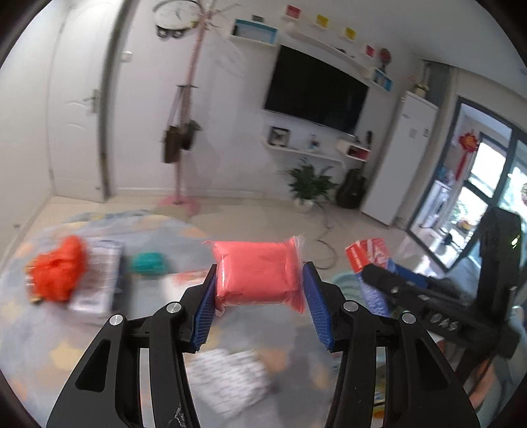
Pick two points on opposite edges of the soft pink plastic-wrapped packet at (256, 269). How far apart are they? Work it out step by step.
Physical size ~ 3.6 cm
Edge pixels: (255, 242), (259, 304)
Size in the image = sqrt((259 - 255)**2 + (304 - 242)**2) = 62 px
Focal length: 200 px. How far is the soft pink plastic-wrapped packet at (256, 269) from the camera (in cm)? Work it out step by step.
Distance = focal length * physical size / size in the image = 200 * 3.6 / 62 = 11.6 cm
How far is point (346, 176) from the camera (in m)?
2.20
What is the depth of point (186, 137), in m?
1.25
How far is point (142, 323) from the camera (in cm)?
6.8
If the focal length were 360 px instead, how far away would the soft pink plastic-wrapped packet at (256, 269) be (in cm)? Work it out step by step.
Distance = focal length * physical size / size in the image = 360 * 3.6 / 62 = 20.9 cm
